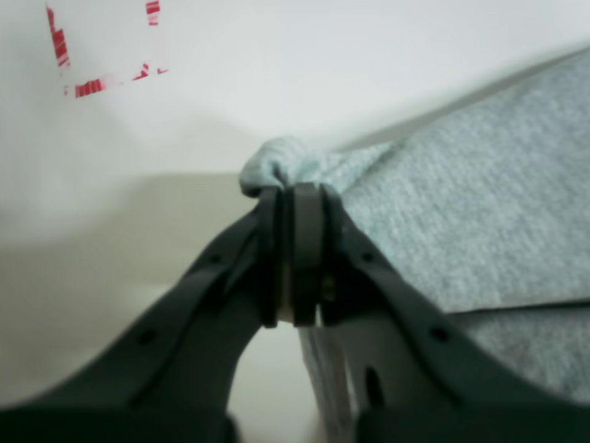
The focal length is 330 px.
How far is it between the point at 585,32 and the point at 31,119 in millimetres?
341

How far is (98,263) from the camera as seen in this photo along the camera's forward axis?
229 mm

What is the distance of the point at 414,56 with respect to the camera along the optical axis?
6.94 inches

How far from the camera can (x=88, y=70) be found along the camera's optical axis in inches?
8.96

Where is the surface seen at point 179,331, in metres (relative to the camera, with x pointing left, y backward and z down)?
(0.022, -0.062, 0.020)

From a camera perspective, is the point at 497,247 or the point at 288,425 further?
the point at 288,425

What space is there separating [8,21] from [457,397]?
14.08 inches

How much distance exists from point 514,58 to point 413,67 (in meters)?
0.048

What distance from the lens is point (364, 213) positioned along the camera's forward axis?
0.157 metres

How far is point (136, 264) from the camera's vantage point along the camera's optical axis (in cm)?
22.2

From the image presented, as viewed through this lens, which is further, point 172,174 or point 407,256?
point 172,174

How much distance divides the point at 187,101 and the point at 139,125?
3.8cm

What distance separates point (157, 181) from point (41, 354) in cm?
16.1

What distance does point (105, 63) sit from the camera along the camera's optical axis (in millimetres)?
224

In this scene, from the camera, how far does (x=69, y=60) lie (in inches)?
9.13

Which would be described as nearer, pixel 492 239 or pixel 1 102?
pixel 492 239

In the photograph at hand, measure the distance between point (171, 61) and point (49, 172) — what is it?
0.397ft

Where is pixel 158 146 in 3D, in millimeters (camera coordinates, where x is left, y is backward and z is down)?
(88, -215, -48)

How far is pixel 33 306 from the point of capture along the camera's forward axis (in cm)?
24.5

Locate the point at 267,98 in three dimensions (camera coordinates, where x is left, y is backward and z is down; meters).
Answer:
(0.016, -0.197, -0.072)

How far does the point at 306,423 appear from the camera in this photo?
20.3 centimetres
